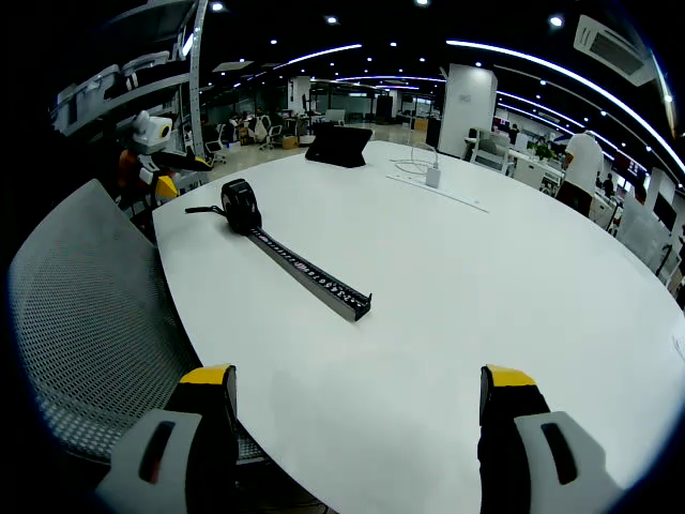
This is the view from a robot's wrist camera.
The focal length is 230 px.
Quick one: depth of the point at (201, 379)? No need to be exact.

0.08 m

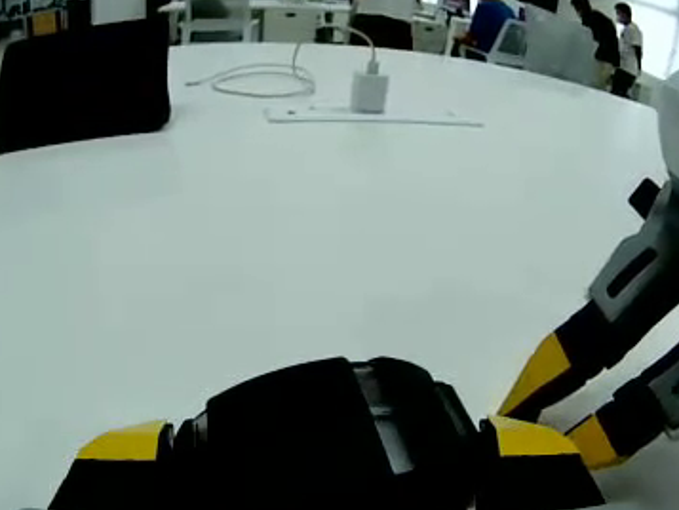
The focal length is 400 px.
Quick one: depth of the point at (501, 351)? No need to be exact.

0.21 m

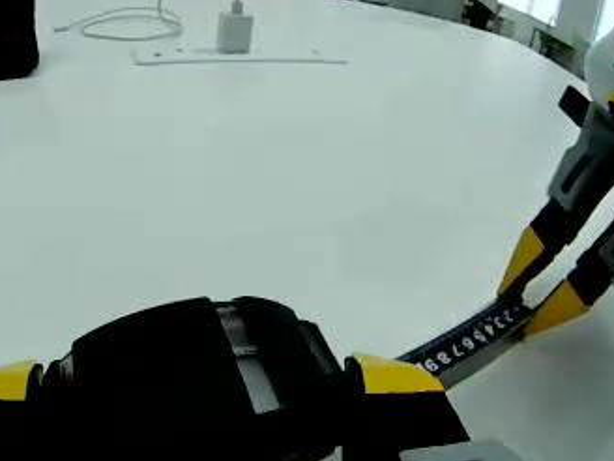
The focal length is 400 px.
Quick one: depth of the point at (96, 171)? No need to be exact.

0.24 m

